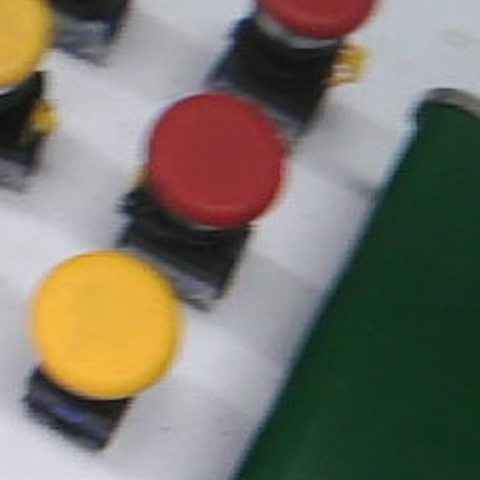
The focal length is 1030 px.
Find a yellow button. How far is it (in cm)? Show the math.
Location: (106, 310)
Endpoints: (30, 326), (180, 326)
Size in the image = 180 - 30 = 150 px
Real size ≈ 3.7 cm
Depth = focal length · real size / size in the image = 1030 · 3.7 / 150 = 25.4 cm
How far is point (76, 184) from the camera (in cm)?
34.5
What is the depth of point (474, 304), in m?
0.271
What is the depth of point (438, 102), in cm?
28.9
